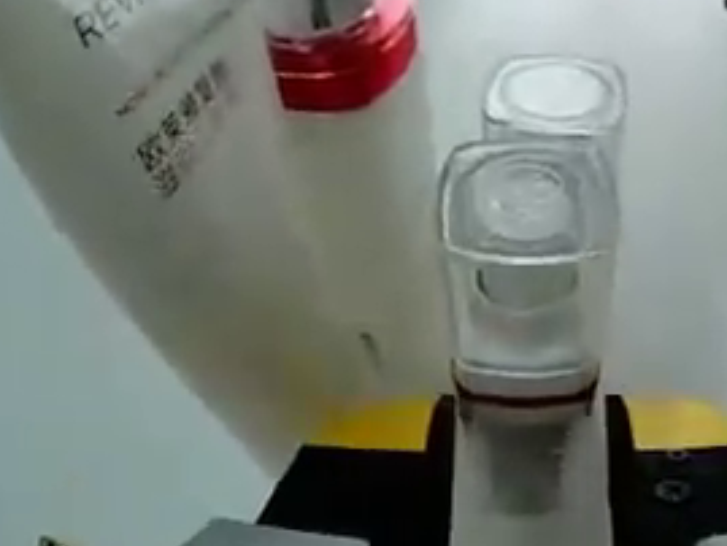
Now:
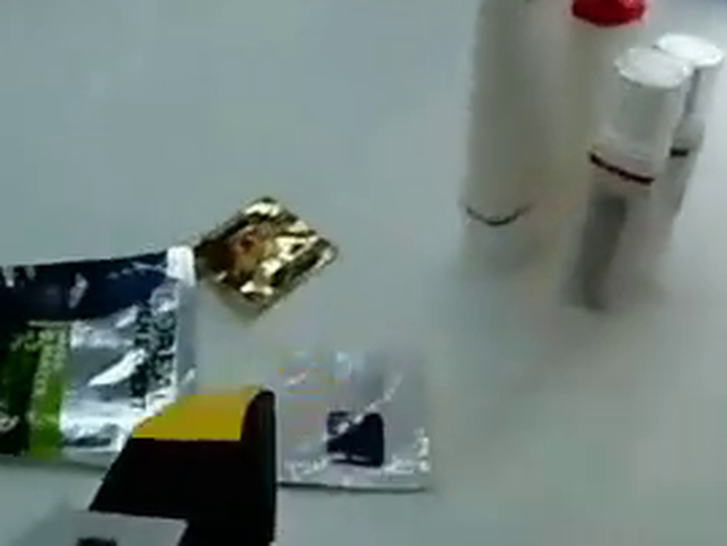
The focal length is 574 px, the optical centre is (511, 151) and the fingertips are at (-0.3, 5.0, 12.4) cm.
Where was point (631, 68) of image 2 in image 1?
[483, 228]
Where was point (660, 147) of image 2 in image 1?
[587, 325]
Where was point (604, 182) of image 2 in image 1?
[502, 419]
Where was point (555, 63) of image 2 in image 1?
[286, 199]
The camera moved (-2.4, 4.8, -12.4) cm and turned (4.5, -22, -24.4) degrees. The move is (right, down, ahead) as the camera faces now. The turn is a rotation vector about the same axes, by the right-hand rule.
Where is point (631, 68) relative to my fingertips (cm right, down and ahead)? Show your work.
In image 1: (483, 228)
Lens distortion: small
With the camera's turn undone = (483, 228) rotated by (-4.5, 22, 24.4) degrees = (663, 307)
Shift in y = 307 - 68 = 239 px
Pixels from centre = 307 - 151 = 156 px
Depth = (focal length * move down - pixels from centre * move ahead) / shift = (574 * 4.8 - 156 * (-12.4)) / 239 = (2755.2 - (-1934.4)) / 239 = 4689.6 / 239 = 19.6 cm
Right of the camera = (x - centre x) * depth / focal length = (631 - 511) * 19.6 / 574 = 4.1 cm
Down from the camera = (y - centre y) * depth / focal length = (68 - 151) * 19.6 / 574 = -2.8 cm
From the fingertips = (right, down, depth) - fingertips = (4.1, -2.8, 19.6) - (-0.3, 5.0, 12.4) = (4.4, -7.8, 7.2) cm
Between the fingers? no
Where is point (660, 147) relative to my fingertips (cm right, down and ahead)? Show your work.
In image 1: (587, 325)
Lens distortion: small
With the camera's turn undone = (587, 325) rotated by (-4.5, 22, 24.4) degrees = (728, 466)
Shift in y = 466 - 147 = 319 px
Pixels from centre = 466 - 151 = 315 px
Depth = (focal length * move down - pixels from centre * move ahead) / shift = (574 * 4.8 - 315 * (-12.4)) / 319 = (2755.2 - (-3906)) / 319 = 6661.2 / 319 = 20.9 cm
Right of the camera ~ 5.6 cm
Down from the camera ~ -0.2 cm
From the fingertips = (right, down, depth) - fingertips = (5.6, -0.2, 20.9) - (-0.3, 5.0, 12.4) = (5.9, -5.2, 8.5) cm
Between the fingers? no
